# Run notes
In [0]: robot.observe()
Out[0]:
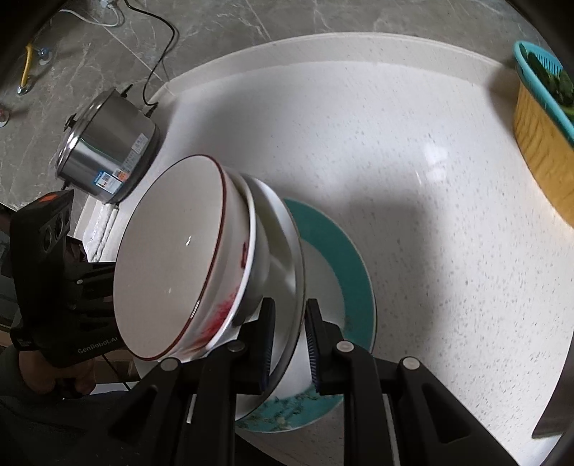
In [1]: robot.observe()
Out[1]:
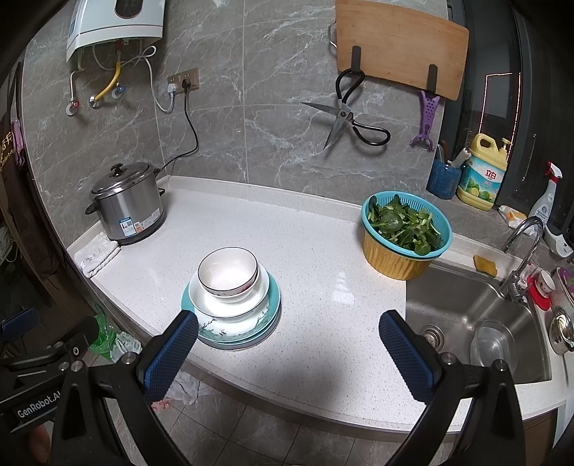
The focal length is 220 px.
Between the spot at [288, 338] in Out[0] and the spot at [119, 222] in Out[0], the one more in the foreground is the spot at [288, 338] in Out[0].
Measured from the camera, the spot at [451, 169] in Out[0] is 0.173 m away.
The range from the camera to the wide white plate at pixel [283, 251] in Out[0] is 0.114 m.
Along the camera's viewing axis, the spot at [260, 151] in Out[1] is 0.714 m out.
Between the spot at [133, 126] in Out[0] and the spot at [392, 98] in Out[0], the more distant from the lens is the spot at [133, 126] in Out[0].
